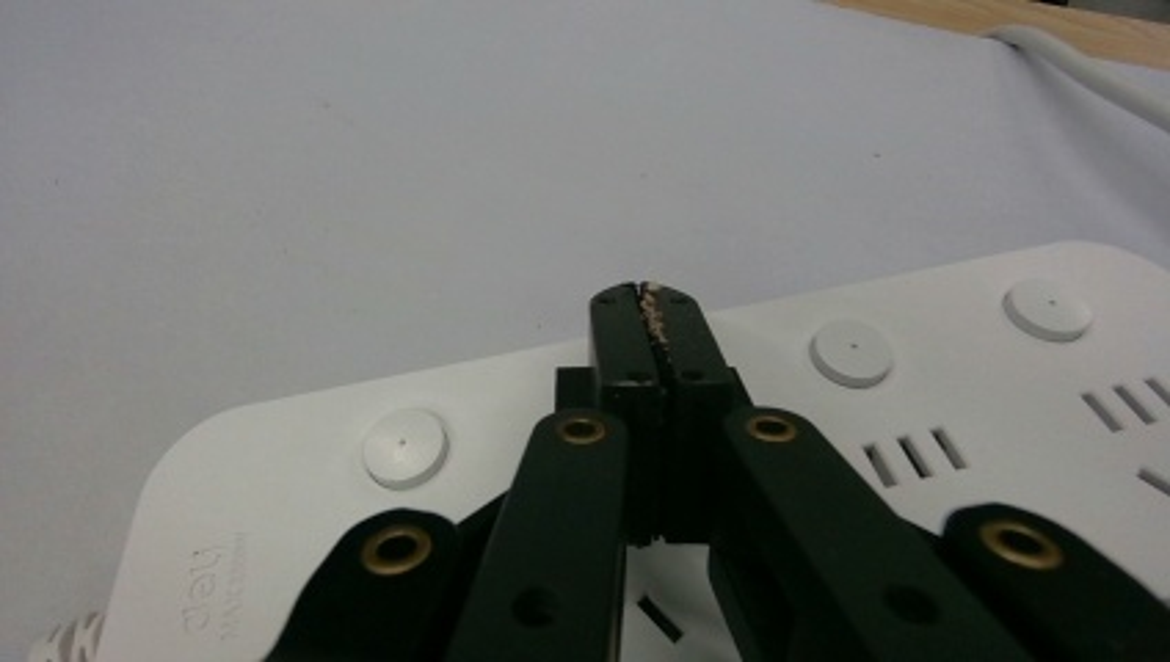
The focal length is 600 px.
- Which half of the frame is the worse place to drop a tool that must not touch the power strip, left or right?
1: left 2: right
- 2
- Which side edge, left or right, would the power strip leave the frame through if it took the longest horizontal path out?
1: left 2: right
- 1
